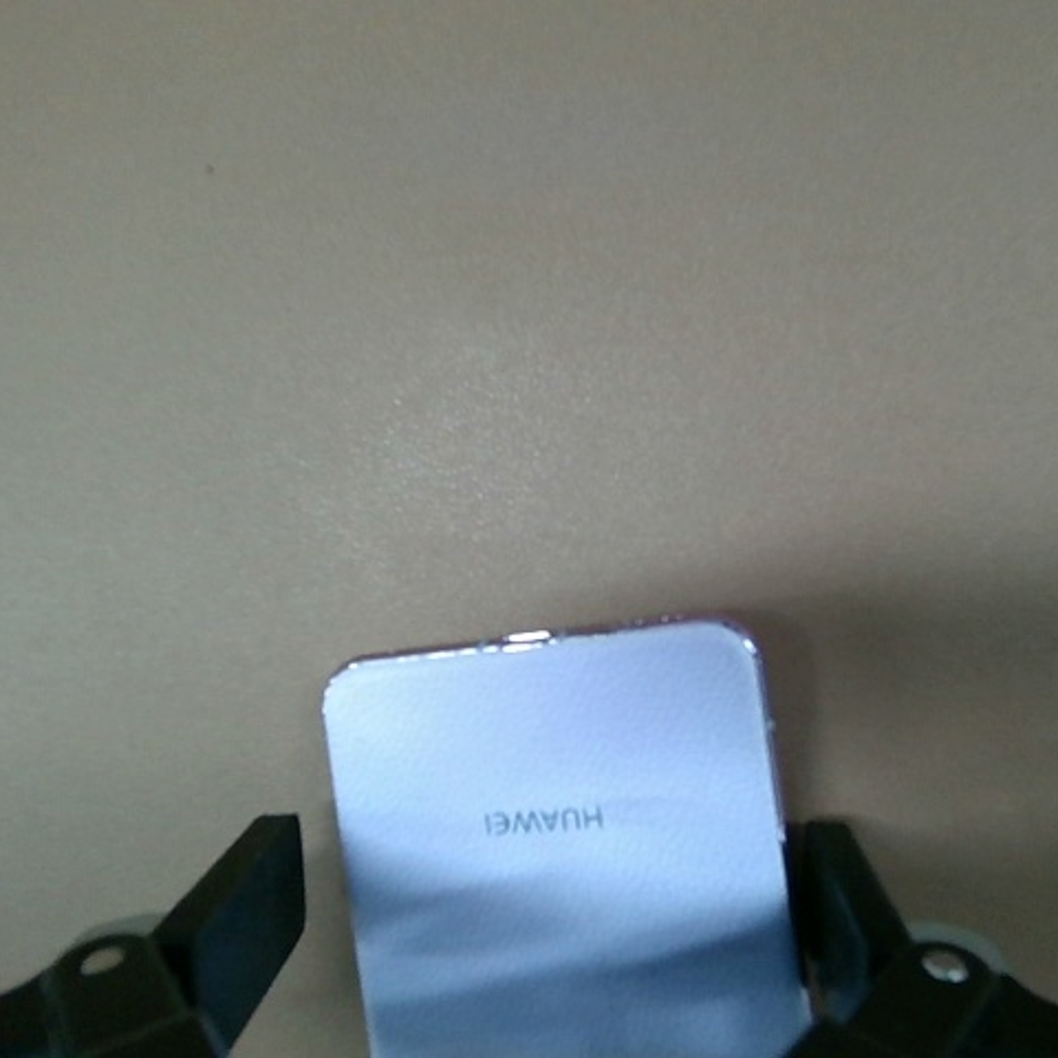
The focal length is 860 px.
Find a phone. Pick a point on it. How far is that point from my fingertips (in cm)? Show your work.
Where the fingertips would meet: at (562, 843), depth ≈ 16.4 cm
Phone: at (560, 825), depth ≈ 14.0 cm
Ahead = object depth - fingertip depth = 14.0 - 16.4 = -2.4 cm
Right of the fingertips ≈ 0.1 cm
Down from the fingertips ≈ -1.1 cm
Total distance = sqrt(ahead^2 + right^2 + down^2) = sqrt((-2.4)^2 + 0.1^2 + (-1.1)^2) = 2.6 cm
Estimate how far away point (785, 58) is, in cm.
15.4
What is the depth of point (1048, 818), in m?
0.145
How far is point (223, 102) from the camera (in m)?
0.171
